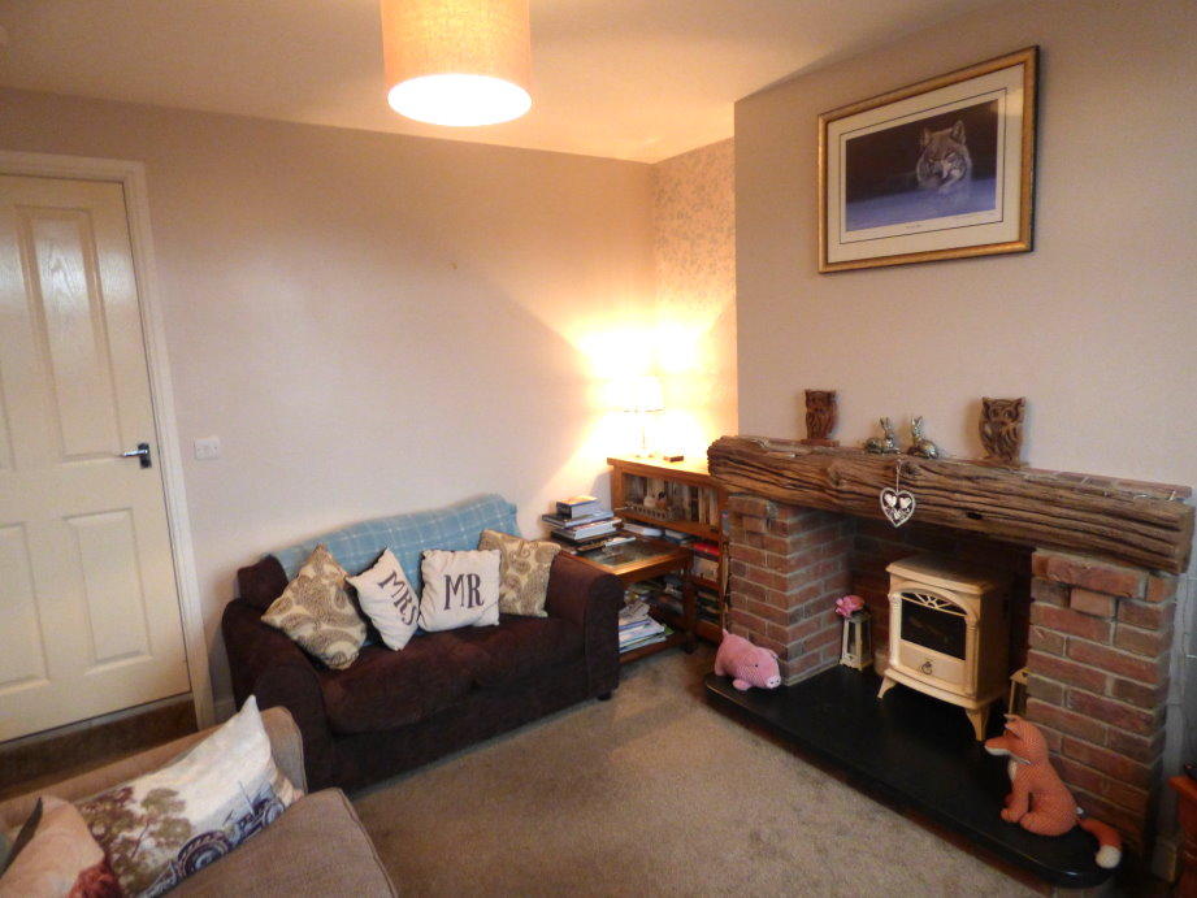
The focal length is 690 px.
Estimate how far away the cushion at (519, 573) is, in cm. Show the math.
Opposite edges: (519, 537), (519, 616)
Physical size ≈ 35.5 cm
Size in the image = 616 - 537 = 79 px
Depth = focal length × physical size / size in the image = 690 × 35.5 / 79 = 310.1 cm
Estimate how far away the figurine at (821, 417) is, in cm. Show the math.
Opposite edges: (820, 389), (822, 444)
Physical size ≈ 21.4 cm
Size in the image = √((822 - 820)² + (444 - 389)²) = 55 px
Depth = focal length × physical size / size in the image = 690 × 21.4 / 55 = 268.5 cm
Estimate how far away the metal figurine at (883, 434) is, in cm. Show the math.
Opposite edges: (862, 445), (900, 445)
Physical size ≈ 13.3 cm
Size in the image = 900 - 862 = 38 px
Depth = focal length × physical size / size in the image = 690 × 13.3 / 38 = 241.5 cm
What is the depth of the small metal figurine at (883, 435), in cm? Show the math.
Opposite edges: (882, 417), (882, 454)
Physical size ≈ 13.1 cm
Size in the image = 454 - 417 = 37 px
Depth = focal length × physical size / size in the image = 690 × 13.1 / 37 = 244.3 cm
